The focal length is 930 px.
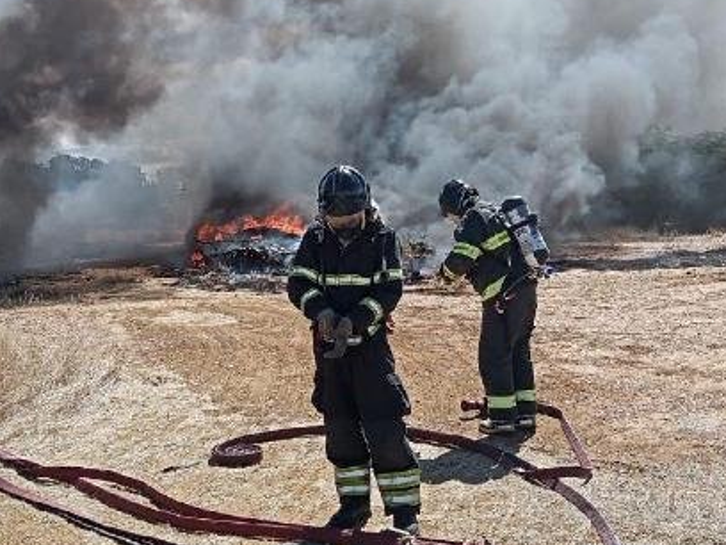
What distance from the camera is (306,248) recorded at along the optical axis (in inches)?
181

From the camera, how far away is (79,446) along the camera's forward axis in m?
6.51

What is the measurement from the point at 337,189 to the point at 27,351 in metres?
5.64

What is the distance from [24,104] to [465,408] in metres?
17.3

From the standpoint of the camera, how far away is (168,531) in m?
4.73

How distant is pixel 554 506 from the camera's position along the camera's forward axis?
16.2ft

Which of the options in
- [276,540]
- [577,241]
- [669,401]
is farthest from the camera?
[577,241]

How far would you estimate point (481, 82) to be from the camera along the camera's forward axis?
24443mm

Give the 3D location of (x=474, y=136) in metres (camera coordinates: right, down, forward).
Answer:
(2.71, -3.31, 22.78)

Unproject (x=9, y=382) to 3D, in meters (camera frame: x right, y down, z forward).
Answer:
(-3.00, 0.93, 7.92)

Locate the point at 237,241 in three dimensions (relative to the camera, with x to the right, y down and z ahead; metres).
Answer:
(-2.50, -0.62, 18.61)

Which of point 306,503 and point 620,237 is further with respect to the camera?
point 620,237

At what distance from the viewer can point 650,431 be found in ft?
21.0

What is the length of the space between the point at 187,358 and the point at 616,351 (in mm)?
4237

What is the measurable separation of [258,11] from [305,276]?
22.5 metres

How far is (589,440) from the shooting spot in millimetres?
6239

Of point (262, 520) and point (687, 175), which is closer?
point (262, 520)

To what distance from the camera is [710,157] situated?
28183 millimetres

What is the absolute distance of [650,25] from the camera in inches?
1125

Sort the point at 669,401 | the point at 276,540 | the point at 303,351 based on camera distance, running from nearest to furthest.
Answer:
the point at 276,540
the point at 669,401
the point at 303,351

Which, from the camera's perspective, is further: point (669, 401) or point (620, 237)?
point (620, 237)

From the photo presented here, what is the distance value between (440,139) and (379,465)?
1877 cm

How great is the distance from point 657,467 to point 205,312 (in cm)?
759
